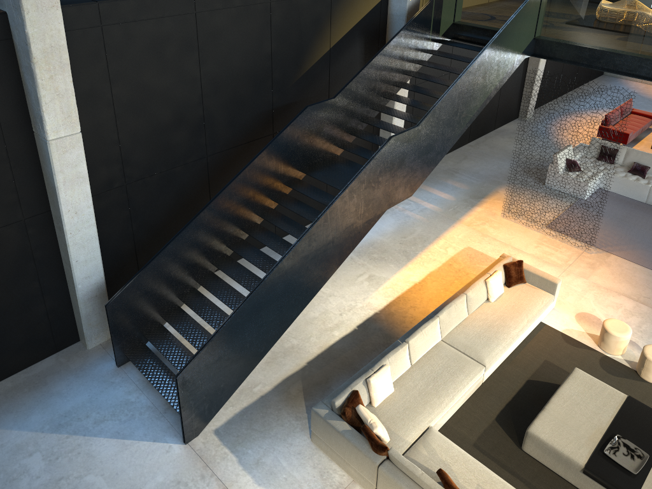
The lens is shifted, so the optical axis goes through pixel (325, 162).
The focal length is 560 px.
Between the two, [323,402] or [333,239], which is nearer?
[323,402]

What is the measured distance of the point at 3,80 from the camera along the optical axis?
21.3 ft

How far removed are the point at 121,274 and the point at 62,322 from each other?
1.03 meters

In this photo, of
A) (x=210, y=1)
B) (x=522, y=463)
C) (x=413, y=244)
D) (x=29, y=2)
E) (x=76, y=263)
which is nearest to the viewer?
(x=29, y=2)

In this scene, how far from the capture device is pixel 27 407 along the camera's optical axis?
23.9ft

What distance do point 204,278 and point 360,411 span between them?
10.6 feet

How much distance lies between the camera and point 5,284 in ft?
23.9

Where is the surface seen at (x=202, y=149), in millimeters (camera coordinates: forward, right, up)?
(8884, -1969, 216)

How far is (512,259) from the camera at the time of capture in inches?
373

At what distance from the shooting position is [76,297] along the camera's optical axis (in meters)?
7.79

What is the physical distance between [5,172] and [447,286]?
276 inches

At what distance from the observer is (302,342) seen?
8.46 m

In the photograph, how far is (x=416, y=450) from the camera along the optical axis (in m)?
6.42

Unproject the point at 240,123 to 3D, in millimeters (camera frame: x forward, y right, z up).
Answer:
(9292, -1414, 660)

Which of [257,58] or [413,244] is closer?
[257,58]

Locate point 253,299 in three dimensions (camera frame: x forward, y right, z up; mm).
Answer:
(6892, -899, -1686)

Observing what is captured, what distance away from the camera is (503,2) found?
13.9m

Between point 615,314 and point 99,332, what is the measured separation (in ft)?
26.8

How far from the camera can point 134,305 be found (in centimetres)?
780

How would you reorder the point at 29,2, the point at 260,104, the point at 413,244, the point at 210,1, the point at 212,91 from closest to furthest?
the point at 29,2, the point at 210,1, the point at 212,91, the point at 260,104, the point at 413,244

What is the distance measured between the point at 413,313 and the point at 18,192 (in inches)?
238

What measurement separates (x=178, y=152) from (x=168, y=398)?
348 cm
